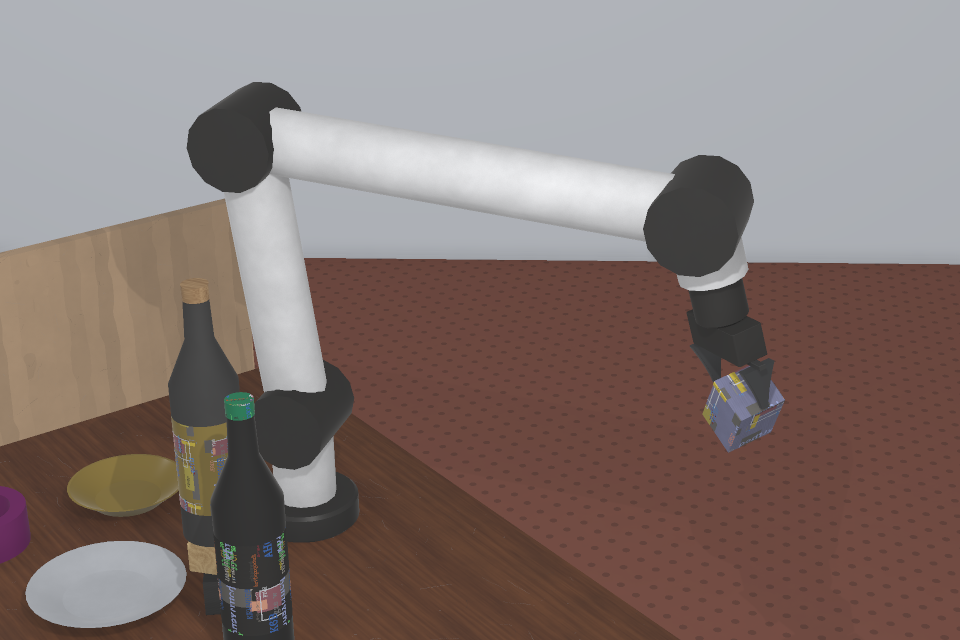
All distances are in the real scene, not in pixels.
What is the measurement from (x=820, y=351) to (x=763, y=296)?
341mm

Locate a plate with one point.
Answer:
[105,584]

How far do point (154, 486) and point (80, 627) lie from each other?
1.098 ft

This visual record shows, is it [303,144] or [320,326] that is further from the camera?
[320,326]

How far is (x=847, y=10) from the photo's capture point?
423.0 centimetres

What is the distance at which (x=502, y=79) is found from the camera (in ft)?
14.313

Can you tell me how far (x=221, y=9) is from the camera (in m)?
4.337

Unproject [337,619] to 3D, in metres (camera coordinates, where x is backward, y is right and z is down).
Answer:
(-1.888, -0.158, 0.333)

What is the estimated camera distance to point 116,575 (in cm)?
197.0

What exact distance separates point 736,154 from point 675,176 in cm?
269.7

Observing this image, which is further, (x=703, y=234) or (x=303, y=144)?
(x=303, y=144)

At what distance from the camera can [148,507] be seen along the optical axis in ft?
6.821

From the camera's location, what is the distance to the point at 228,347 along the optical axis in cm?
255.5

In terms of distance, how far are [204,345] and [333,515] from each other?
328 millimetres

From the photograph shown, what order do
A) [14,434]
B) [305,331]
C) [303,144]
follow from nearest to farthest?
[303,144]
[305,331]
[14,434]

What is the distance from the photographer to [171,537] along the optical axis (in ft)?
6.734

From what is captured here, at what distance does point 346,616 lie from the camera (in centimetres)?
189.3

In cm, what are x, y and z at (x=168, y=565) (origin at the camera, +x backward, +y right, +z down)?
(-196.8, -36.1, 28.4)
